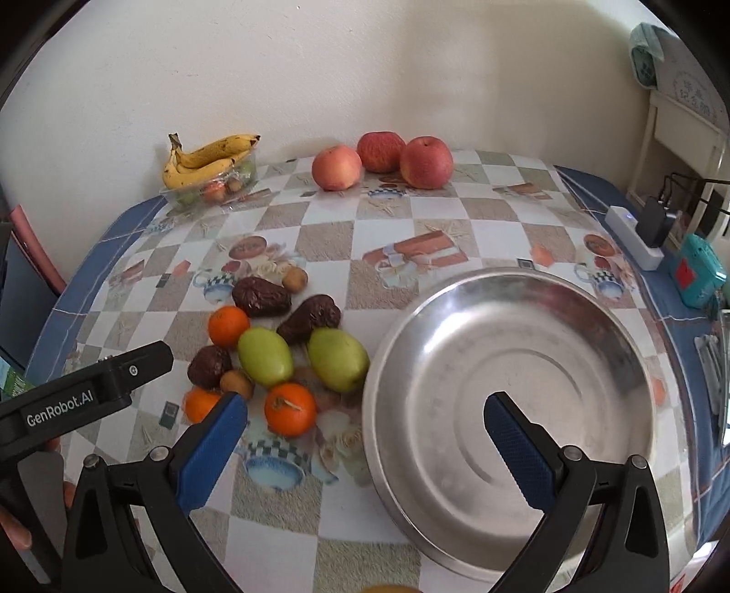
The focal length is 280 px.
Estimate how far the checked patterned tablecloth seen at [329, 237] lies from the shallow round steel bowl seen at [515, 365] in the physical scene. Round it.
0.23m
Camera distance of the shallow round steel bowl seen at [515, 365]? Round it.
0.20m
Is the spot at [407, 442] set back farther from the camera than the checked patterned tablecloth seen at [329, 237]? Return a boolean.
False
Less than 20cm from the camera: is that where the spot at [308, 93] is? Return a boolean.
False
